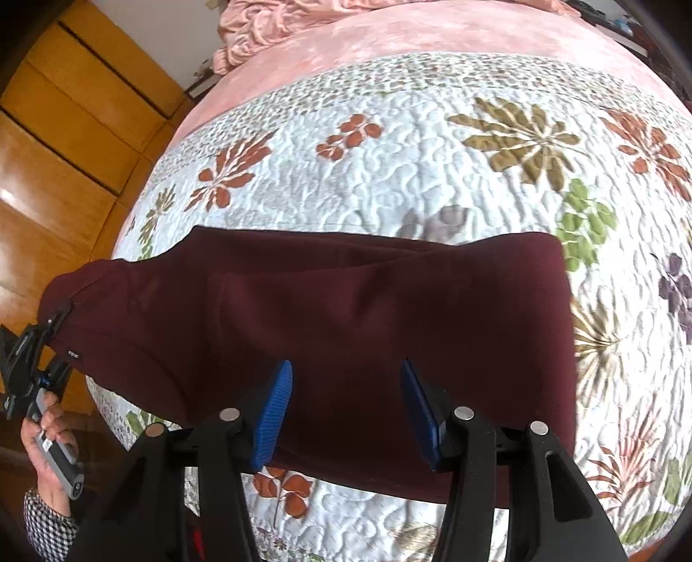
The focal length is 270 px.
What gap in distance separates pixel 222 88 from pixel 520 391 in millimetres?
1085

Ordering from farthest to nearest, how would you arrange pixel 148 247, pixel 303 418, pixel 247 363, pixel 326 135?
pixel 148 247 > pixel 326 135 > pixel 247 363 > pixel 303 418

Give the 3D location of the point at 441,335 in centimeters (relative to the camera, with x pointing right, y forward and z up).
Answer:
(4.9, 12.9, -2.1)

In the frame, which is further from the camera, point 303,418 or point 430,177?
point 430,177

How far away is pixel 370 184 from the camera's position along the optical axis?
0.739 ft

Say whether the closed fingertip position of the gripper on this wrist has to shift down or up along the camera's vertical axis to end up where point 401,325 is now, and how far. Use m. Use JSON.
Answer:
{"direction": "up", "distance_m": 0.020}

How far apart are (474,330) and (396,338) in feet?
0.137

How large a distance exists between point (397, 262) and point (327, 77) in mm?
407

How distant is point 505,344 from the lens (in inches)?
4.31

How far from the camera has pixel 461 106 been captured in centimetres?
21.9

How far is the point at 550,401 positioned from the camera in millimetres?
90

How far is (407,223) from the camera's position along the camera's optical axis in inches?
7.85

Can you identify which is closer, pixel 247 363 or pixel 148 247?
pixel 247 363

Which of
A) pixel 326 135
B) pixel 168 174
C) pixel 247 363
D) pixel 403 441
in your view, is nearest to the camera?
pixel 403 441

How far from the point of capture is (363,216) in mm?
217

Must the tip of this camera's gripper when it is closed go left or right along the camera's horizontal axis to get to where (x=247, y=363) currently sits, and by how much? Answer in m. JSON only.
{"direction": "left", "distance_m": 0.069}

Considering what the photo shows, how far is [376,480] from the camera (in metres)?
0.123

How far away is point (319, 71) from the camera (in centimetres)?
37.6

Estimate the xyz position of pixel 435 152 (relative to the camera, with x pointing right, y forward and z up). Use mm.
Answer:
(83, 211, 132)

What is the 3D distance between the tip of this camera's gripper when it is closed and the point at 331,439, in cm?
4.8

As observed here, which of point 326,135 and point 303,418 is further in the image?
point 326,135

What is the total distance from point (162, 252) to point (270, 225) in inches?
8.85

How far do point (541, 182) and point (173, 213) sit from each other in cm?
50.4

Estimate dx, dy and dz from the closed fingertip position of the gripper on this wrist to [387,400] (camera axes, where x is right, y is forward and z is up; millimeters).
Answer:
(21, 0, -19)

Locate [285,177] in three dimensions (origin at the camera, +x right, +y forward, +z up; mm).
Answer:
(-68, 275, 134)

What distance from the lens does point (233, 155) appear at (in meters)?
0.349

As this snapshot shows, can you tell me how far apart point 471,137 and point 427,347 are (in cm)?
20.9
